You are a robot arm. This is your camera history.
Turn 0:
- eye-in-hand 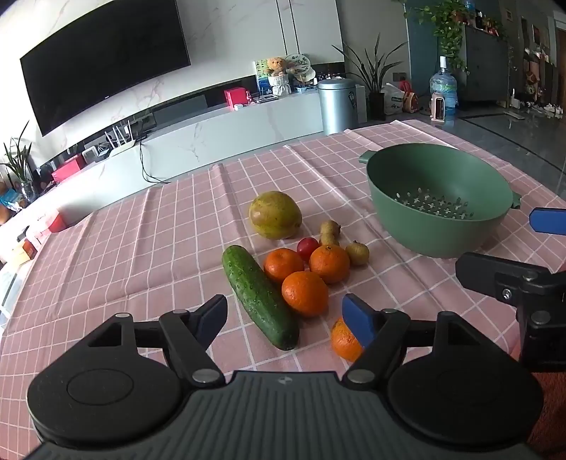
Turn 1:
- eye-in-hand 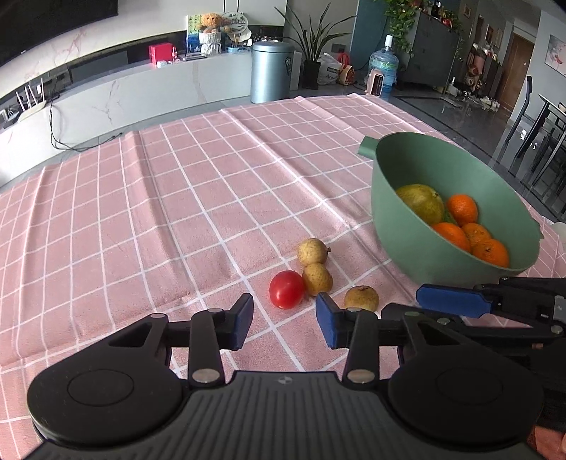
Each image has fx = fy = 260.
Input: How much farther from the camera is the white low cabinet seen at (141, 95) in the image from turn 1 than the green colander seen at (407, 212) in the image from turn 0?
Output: 939 mm
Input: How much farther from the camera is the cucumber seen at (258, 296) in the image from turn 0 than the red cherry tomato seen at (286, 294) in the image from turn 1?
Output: 56 mm
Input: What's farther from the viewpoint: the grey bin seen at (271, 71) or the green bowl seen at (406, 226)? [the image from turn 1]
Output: the grey bin
